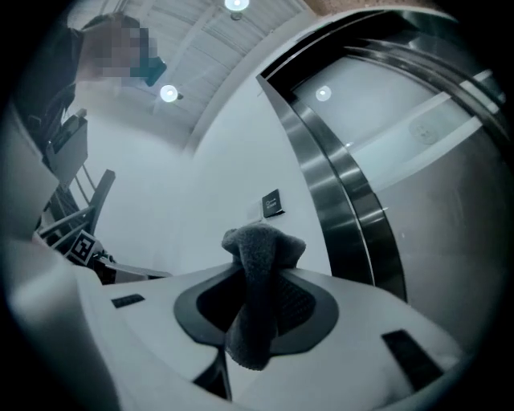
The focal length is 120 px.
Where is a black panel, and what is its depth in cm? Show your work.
Location: (273, 202)
Edge pixels: (268, 193), (274, 215)
Size in the image = sqrt((274 - 268)^2 + (215 - 193)^2) = 23 px
Actual size: about 8.3 cm
Depth = focal length * actual size / size in the image = 120 * 8.3 / 23 = 43.3 cm
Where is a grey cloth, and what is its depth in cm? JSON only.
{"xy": [254, 281], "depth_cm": 8.6}
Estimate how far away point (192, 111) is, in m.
3.197
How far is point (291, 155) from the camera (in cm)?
41.3
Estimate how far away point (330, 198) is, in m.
0.251
